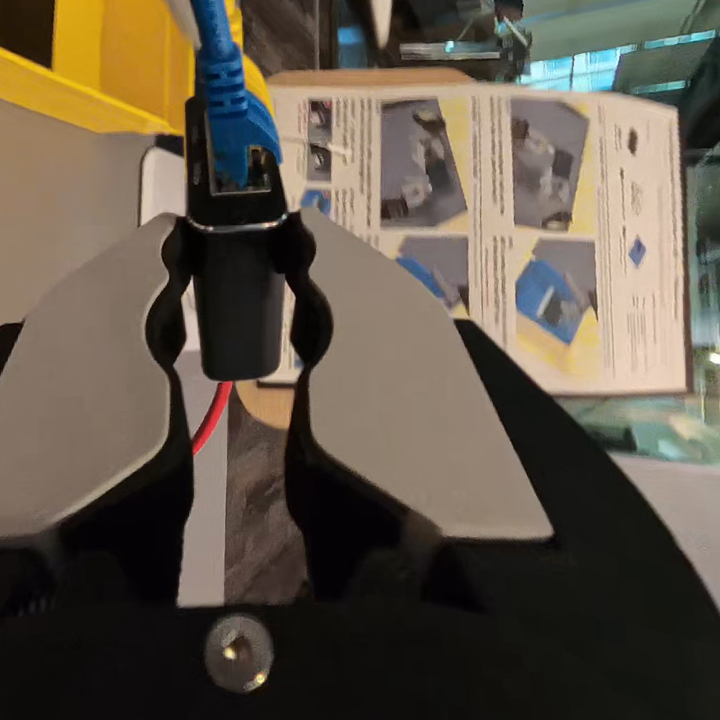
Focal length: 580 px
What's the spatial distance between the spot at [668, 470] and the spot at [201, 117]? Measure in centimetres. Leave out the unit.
425.2
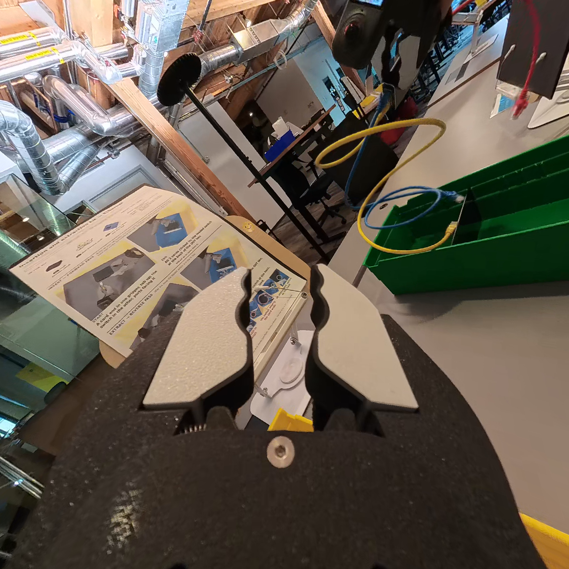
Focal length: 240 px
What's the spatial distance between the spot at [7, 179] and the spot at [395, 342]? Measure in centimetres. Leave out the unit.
315.4
